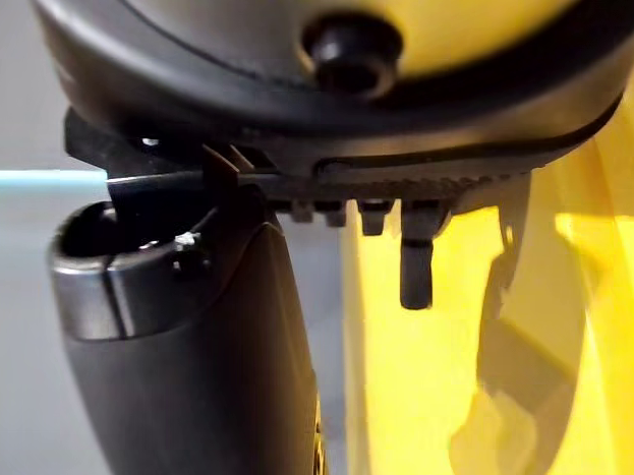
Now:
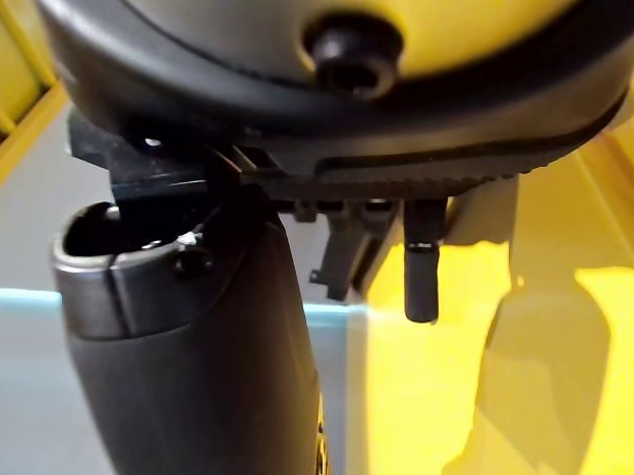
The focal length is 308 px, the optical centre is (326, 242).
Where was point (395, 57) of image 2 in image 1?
on the gripper
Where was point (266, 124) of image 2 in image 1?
on the gripper
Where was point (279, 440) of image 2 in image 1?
on the gripper
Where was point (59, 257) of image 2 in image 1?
on the gripper
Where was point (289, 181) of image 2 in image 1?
on the gripper
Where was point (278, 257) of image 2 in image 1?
on the gripper
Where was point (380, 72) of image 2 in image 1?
on the gripper
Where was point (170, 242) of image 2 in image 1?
on the gripper
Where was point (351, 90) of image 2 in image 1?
on the gripper
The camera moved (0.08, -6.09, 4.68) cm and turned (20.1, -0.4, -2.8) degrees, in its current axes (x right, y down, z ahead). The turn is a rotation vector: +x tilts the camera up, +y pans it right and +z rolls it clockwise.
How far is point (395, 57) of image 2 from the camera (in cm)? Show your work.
In image 1: it moves with the camera, so can't triangulate
Depth ~ 4.0 cm
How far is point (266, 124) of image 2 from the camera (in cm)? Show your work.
In image 1: it moves with the camera, so can't triangulate
Depth ~ 4.8 cm
